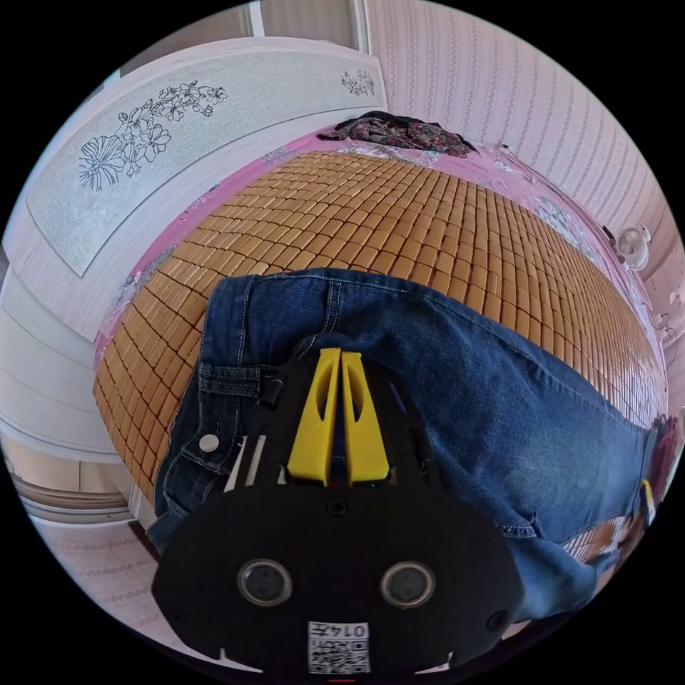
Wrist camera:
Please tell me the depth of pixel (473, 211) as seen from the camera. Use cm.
26.8

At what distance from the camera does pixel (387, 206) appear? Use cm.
26.7

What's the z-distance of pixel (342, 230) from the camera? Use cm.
24.6

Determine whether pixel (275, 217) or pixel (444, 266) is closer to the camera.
pixel (444, 266)

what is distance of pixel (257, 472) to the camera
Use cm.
5.7

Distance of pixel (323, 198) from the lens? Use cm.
28.8

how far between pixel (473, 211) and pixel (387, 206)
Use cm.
16.7

